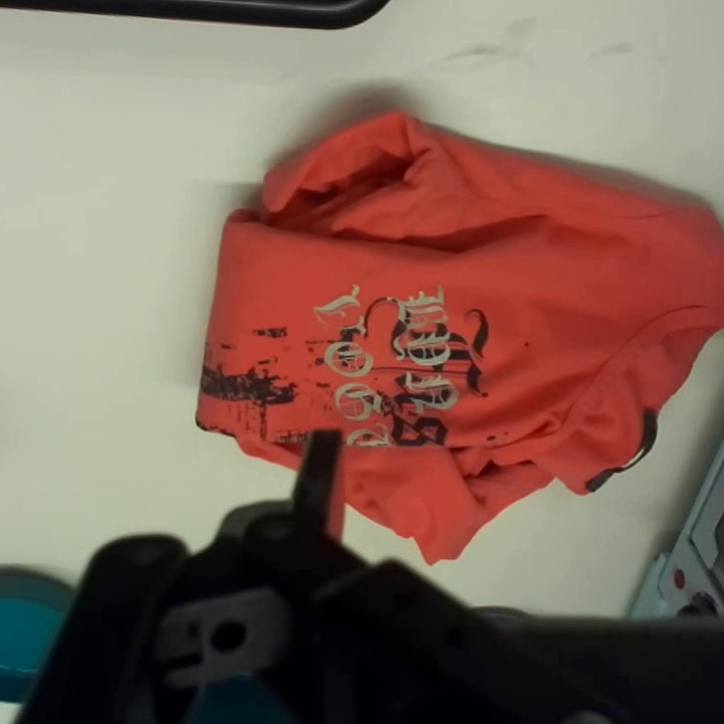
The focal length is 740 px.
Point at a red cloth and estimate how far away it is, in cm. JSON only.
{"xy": [475, 303], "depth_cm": 39.5}
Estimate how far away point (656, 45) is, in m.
0.374
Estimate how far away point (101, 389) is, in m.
0.452
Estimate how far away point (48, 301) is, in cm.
41.8
